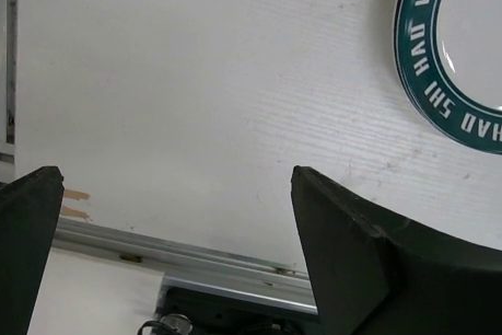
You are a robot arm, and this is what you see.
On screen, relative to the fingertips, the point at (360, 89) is higher.
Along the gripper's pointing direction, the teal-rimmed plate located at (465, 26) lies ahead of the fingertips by 12.0 centimeters.
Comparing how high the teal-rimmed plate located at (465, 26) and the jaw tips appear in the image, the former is higher.
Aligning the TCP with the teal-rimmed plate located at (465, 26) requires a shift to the right.
